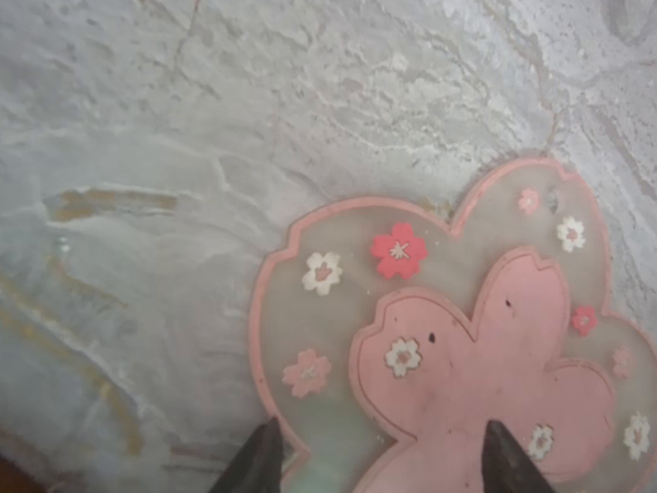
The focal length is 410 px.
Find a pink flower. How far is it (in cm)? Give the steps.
Position in the image: (401, 250)
Opposite edges: (376, 267), (422, 239)
Size in the image = sqrt((422 - 376)^2 + (267 - 239)^2) = 54 px
Physical size ≈ 1.5 cm
Distance = focal length * physical size / size in the image = 410 * 1.5 / 54 = 11.4 cm
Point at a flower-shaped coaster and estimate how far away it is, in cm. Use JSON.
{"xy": [425, 327], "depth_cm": 11.4}
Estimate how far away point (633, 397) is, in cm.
14.7
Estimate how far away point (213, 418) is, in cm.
9.3
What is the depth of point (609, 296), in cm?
14.4
